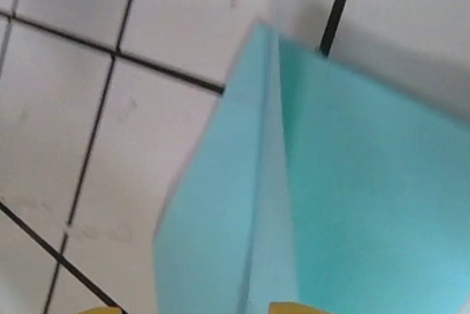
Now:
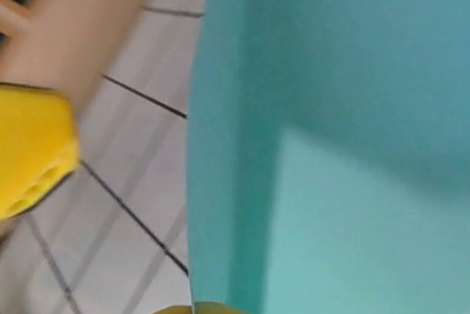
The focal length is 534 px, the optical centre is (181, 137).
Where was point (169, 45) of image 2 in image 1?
out of view
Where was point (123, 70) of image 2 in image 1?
out of view
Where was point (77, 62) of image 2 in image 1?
out of view
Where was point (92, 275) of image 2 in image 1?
out of view
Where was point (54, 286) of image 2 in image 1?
out of view
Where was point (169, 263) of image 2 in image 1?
out of view
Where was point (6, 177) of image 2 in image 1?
out of view
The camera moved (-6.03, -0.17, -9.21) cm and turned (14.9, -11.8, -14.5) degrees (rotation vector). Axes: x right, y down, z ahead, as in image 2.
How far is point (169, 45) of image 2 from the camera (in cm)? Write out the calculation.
Match in image 1: out of view, so can't triangulate
Depth by eye ≈ 57.4 cm
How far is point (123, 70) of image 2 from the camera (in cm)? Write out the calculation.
Match in image 1: out of view, so can't triangulate
Depth by eye ≈ 64.0 cm
